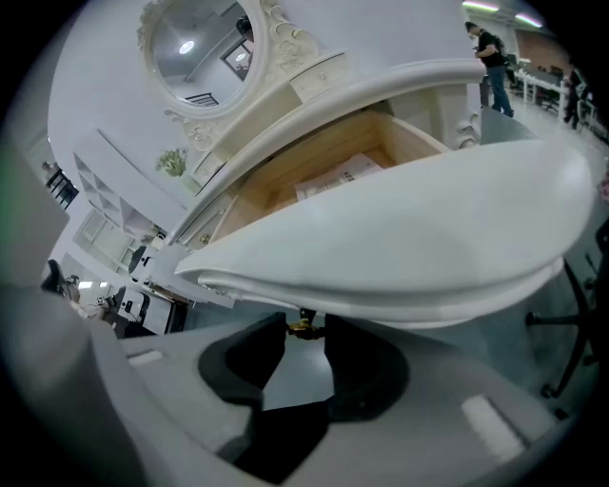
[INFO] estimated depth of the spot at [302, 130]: 16.0 cm.
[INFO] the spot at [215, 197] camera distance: 29.3 cm.
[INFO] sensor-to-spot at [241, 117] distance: 37.1 cm.
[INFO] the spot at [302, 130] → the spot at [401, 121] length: 13.4 cm.
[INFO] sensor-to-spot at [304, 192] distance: 28.9 cm.
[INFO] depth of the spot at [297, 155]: 28.2 cm.
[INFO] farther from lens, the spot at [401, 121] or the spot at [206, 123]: The spot at [206, 123].
